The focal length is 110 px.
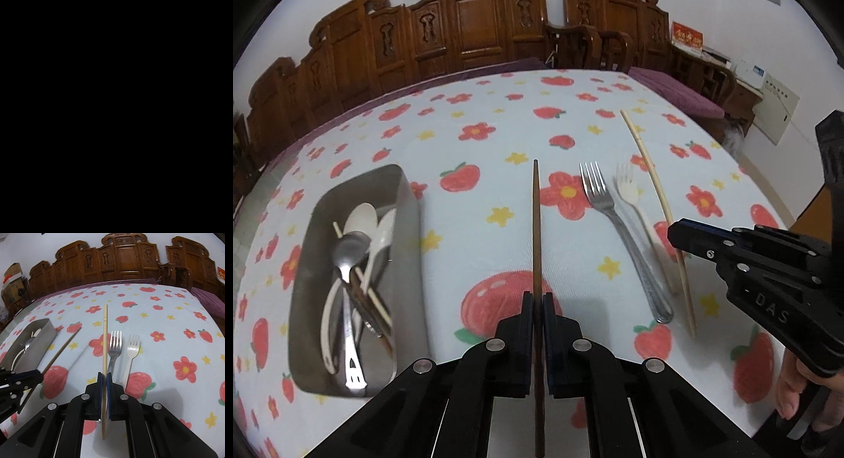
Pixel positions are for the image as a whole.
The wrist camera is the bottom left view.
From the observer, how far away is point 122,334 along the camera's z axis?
250 millimetres

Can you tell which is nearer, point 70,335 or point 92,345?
point 92,345

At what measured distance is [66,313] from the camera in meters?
0.382

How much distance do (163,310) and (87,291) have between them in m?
0.429

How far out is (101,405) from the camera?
71mm

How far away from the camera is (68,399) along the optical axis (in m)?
0.158

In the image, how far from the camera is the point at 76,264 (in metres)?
1.024

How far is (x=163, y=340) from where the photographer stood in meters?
0.219

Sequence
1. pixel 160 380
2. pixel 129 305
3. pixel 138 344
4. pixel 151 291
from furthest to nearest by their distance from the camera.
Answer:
1. pixel 151 291
2. pixel 129 305
3. pixel 138 344
4. pixel 160 380

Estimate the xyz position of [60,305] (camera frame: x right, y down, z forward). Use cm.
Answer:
(-26.3, -20.6, 47.2)

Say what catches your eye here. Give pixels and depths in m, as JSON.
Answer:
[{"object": "pale bamboo chopstick", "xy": [105, 344], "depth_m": 0.134}]

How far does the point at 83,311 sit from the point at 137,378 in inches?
11.90

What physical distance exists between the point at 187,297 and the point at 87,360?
0.502 meters

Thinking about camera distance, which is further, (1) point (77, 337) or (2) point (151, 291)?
(2) point (151, 291)

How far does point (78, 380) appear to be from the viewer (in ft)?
0.599

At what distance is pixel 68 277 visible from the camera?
114.9 cm

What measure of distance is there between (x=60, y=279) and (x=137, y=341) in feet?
5.126

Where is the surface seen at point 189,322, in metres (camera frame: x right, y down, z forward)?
(0.229, -0.071, 0.251)
